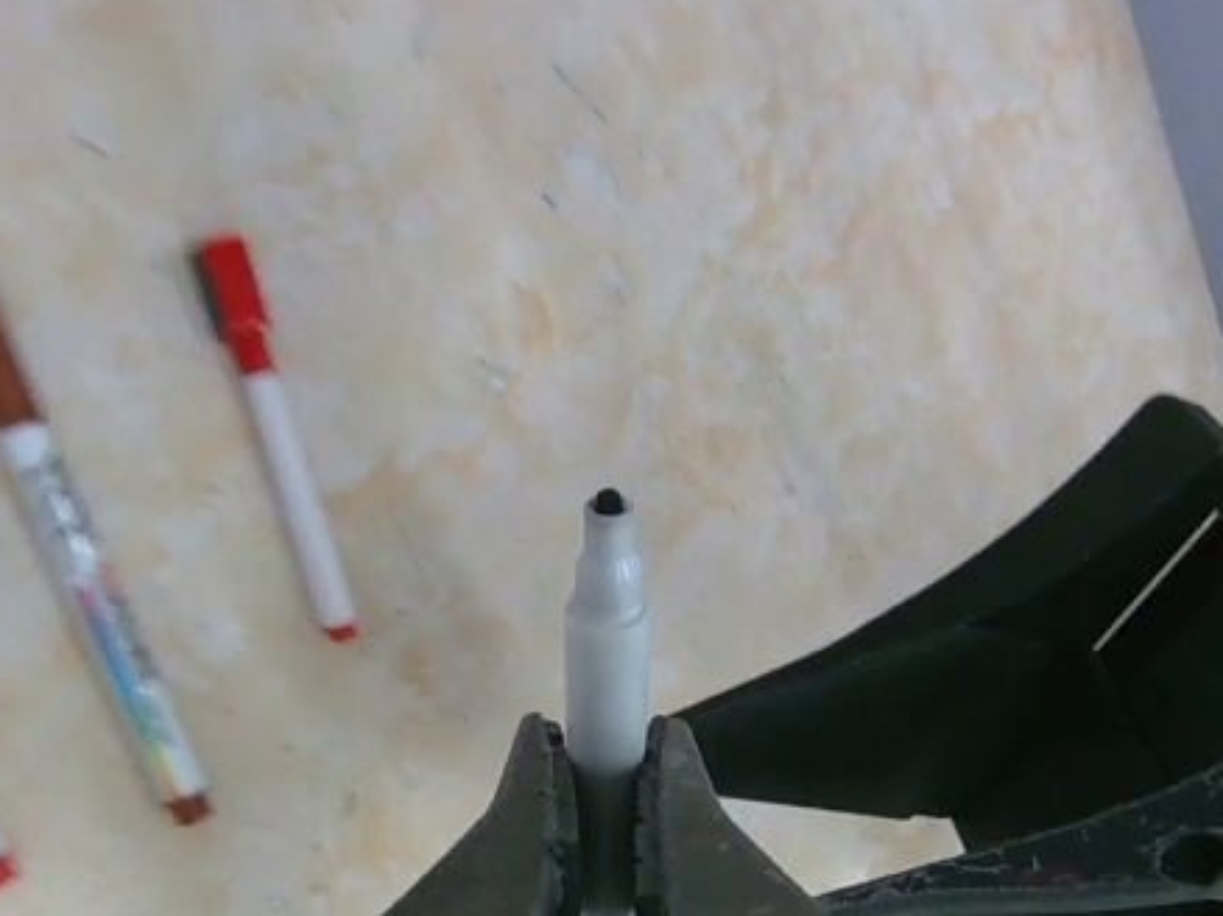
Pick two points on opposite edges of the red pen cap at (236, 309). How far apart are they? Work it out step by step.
True size ≈ 3.3 cm
Edge pixels: (215, 236), (254, 370)
Apparent size = sqrt((254 - 215)^2 + (370 - 236)^2) = 140 px
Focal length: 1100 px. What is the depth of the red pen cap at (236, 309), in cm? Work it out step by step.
Distance from the camera = focal length * true size / apparent size = 1100 * 3.3 / 140 = 25.9 cm
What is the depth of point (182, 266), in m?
0.271
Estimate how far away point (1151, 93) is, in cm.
56.6
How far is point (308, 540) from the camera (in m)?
0.282
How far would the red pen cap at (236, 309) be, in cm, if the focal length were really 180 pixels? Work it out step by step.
Distance from the camera = focal length * true size / apparent size = 180 * 3.3 / 140 = 4.2 cm
